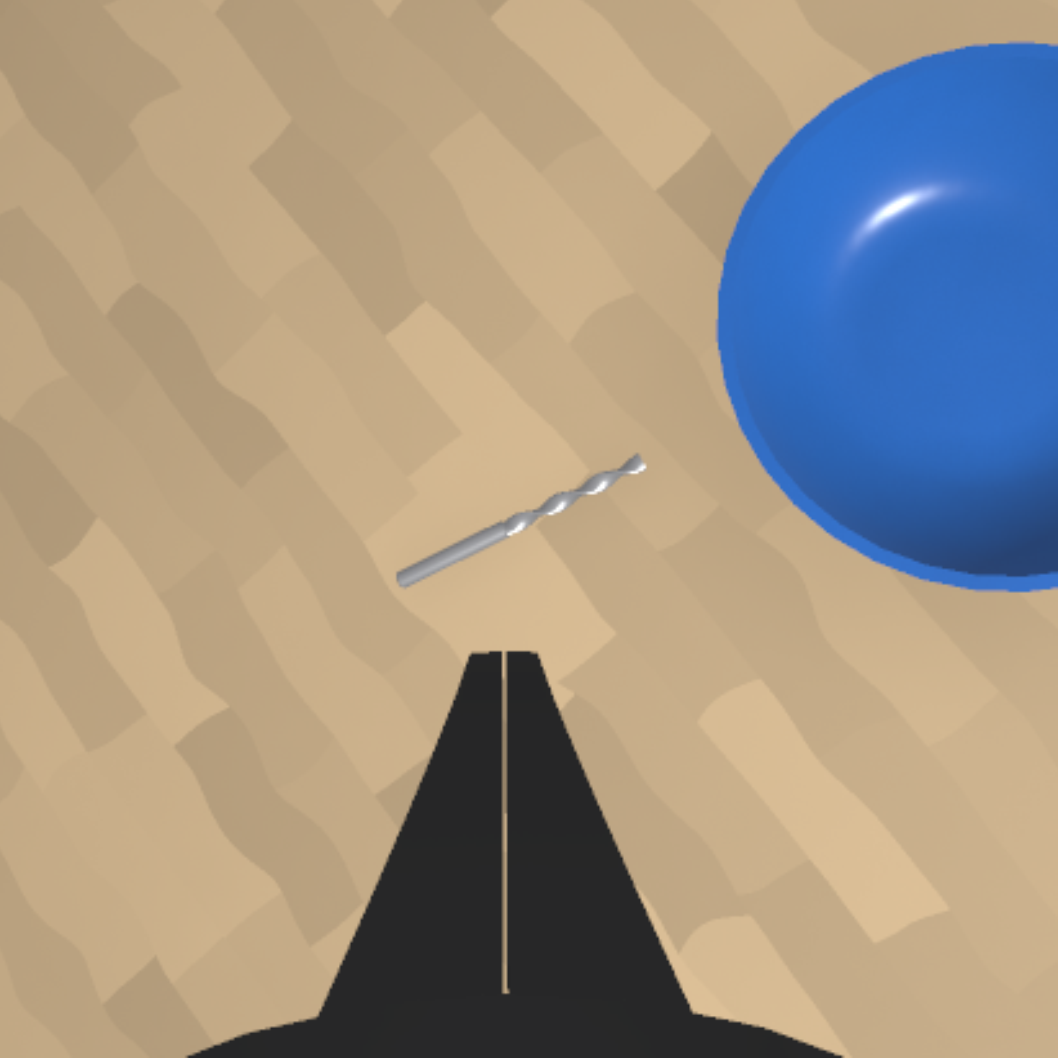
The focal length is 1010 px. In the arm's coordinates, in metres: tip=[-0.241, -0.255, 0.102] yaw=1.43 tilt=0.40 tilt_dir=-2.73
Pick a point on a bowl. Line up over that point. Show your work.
Bowl: pixel (1015, 317)
Where the gripper would land: (585, 600)
Offset right in the image ≈ 0.096 m
Offset up in the image ≈ 0.064 m
Image right, in the arm's axes = (cos(yaw), sin(yaw)) = (cos(1.43), sin(1.43)) = (0.140, 0.990)
Image up, in the arm's axes = (-sin(yaw), cos(yaw)) = (-0.990, 0.140)
Move = offset right * image right + offset up * image up = 0.096 * (0.140, 0.990) + 0.064 * (-0.990, 0.140) = (-0.050, 0.104) m
New position = tip + move = (-0.241, -0.255) + (-0.050, 0.104) = (-0.291, -0.151) m
Length of the move = sqrt((-0.050)^2 + 0.104^2) = 0.115 m
Lined up before moving (within 0.02 m)? 0.115 >= 0.02, so no
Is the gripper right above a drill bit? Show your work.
Drill bit: pixel (513, 523)
Where the gripper would land: (585, 600)
Offset right in the image ≈ -0.017 m
Offset up in the image ≈ 0.018 m
Image right, in the arm's axes = (cos(yaw), sin(yaw)) = (cos(1.43), sin(1.43)) = (0.140, 0.990)
Image up, in the arm's axes = (-sin(yaw), cos(yaw)) = (-0.990, 0.140)
Move = offset right * image right + offset up * image up = -0.017 * (0.140, 0.990) + 0.018 * (-0.990, 0.140) = (-0.020, -0.014) m
New position = tip + move = (-0.241, -0.255) + (-0.020, -0.014) = (-0.261, -0.269) m
Length of the move = sqrt((-0.020)^2 + (-0.014)^2) = 0.024 m
Lined up (within 0.02 m)? 0.024 >= 0.02, so no
